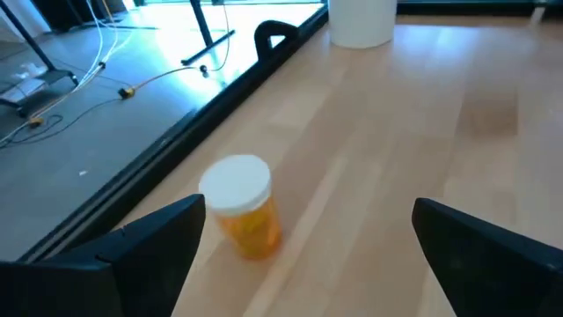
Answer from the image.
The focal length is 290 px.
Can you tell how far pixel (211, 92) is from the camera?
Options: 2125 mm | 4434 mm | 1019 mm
2125 mm
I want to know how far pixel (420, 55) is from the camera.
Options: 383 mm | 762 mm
383 mm
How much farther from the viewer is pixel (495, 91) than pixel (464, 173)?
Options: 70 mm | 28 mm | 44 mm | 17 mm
70 mm
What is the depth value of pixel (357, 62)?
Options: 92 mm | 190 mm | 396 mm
396 mm
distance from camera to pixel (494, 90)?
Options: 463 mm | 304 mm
304 mm
